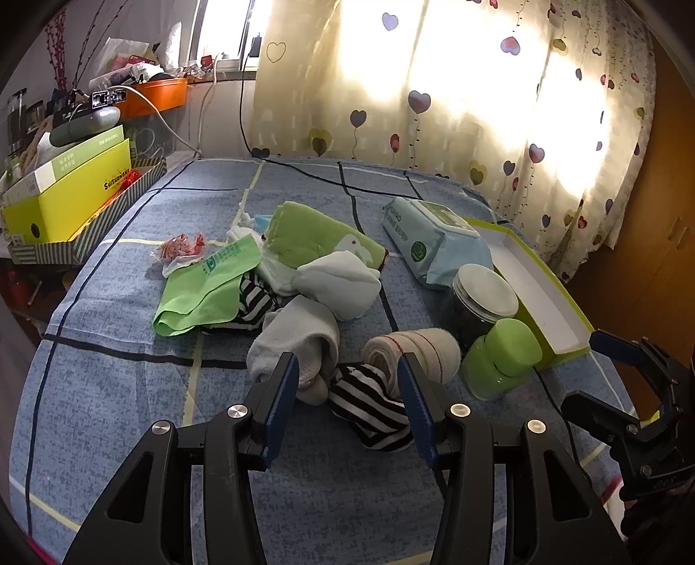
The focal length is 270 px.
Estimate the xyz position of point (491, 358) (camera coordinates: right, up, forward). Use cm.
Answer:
(11.5, -5.3, 18.3)

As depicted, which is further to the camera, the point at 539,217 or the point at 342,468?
the point at 539,217

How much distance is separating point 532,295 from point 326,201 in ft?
1.18

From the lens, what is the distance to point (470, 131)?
1.903 ft

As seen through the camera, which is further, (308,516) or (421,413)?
(308,516)

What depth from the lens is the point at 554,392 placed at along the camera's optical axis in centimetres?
21.4

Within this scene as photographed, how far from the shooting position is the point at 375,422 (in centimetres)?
14.5

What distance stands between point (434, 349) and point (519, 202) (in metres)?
0.87

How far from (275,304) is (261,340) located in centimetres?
6.0

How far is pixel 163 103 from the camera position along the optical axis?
0.38 m

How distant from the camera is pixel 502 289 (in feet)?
0.75

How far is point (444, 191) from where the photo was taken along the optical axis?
1.829 feet

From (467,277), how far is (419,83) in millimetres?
603

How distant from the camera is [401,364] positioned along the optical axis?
11.0 centimetres

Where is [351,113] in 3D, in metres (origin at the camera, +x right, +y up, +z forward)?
(0.014, 0.415, 0.521)

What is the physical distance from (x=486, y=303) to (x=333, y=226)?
0.498 ft

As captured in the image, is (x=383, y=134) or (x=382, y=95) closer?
(x=382, y=95)

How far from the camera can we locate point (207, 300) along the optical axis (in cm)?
19.6

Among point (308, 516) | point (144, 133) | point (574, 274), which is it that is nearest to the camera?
point (308, 516)

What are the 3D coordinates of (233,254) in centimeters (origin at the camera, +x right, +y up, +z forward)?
(-10.3, 3.4, 23.0)

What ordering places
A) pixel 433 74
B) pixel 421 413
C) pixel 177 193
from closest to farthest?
pixel 421 413 < pixel 177 193 < pixel 433 74

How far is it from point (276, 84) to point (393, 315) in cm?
53.8

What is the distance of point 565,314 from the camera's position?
31.5 cm
